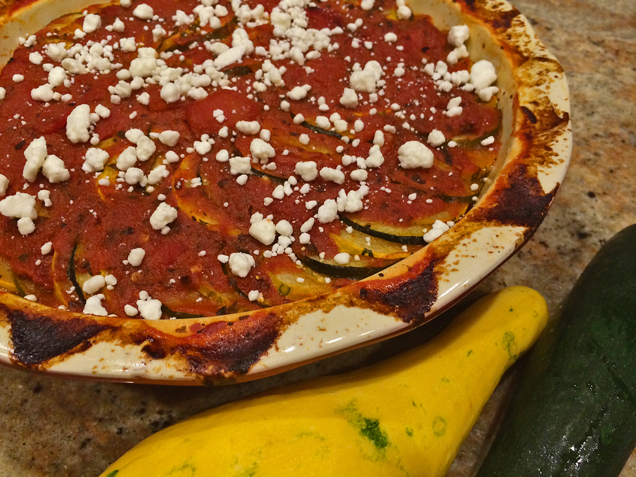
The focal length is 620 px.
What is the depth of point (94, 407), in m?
0.260
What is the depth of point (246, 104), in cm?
28.5
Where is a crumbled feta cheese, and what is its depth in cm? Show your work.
Location: (34, 158)
Opposite edges: (27, 180), (41, 136)
Apparent span = sqrt((41 - 27)^2 + (180 - 136)^2) = 46 px
Real span ≈ 1.9 cm
Depth = focal length * real span / apparent span = 620 * 1.9 / 46 = 25.6 cm
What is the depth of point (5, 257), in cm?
24.8
